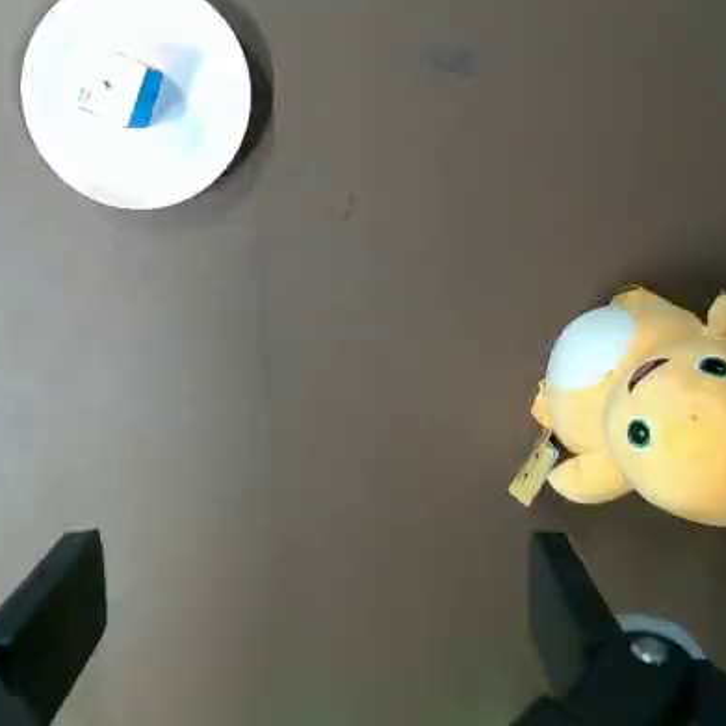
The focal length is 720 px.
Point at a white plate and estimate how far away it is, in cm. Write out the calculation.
Location: (147, 19)
Endpoints: (21, 91), (249, 91)
Apparent size = 249 - 21 = 228 px
Physical size ≈ 18.3 cm
Distance from the camera = focal length · physical size / apparent size = 720 · 18.3 / 228 = 57.8 cm
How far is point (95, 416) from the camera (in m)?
0.628
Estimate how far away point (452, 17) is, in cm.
58.8
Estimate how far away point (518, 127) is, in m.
0.601
